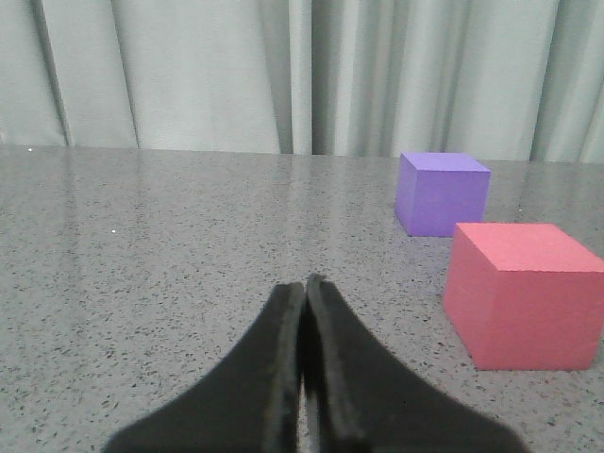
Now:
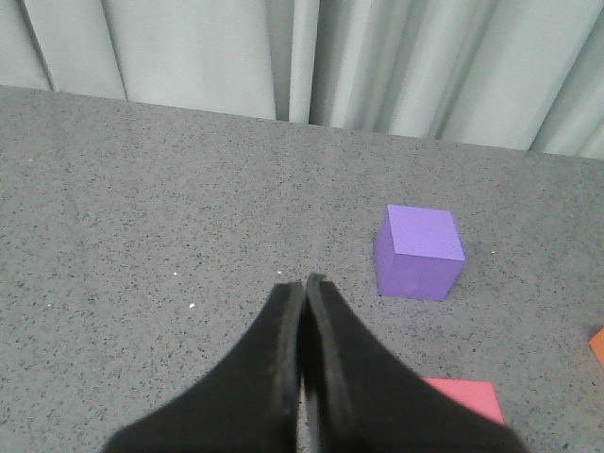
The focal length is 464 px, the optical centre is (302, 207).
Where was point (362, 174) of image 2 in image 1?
[372, 175]
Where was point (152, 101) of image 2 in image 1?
[162, 148]
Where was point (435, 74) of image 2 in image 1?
[424, 89]
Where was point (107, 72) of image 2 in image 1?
[121, 120]
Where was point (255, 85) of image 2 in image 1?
[259, 120]
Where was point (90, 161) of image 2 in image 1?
[101, 177]
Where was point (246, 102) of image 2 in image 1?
[252, 139]
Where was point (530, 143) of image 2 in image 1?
[529, 153]
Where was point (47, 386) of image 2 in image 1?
[41, 303]
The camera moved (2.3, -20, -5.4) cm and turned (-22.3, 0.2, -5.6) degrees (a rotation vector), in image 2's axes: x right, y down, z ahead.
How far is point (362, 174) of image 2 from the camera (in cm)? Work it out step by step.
Same point in image 1: (372, 175)
Lens distortion: small
With the camera's turn undone = (372, 175) rotated by (22.3, -0.2, 5.6) degrees = (390, -13)
Shift in y = -13 - 174 = -187 px
Pixels from centre = -13 - 207 = -220 px
Depth = (focal length * move down - pixels from centre * move ahead) / shift = (464 * (-20) - (-220) * (-5.4)) / (-187) = (-9280 - 1188) / (-187) = -10468 / (-187) = 56.0 cm
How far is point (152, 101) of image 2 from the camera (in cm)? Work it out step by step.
Same point in image 1: (162, 148)
Lens distortion: small
With the camera's turn undone = (162, 148) rotated by (22.3, -0.2, 5.6) degrees = (157, -73)
Shift in y = -73 - 101 = -174 px
Pixels from centre = -73 - 207 = -280 px
Depth = (focal length * move down - pixels from centre * move ahead) / shift = (464 * (-20) - (-280) * (-5.4)) / (-174) = (-9280 - 1512) / (-174) = -10792 / (-174) = 62.0 cm
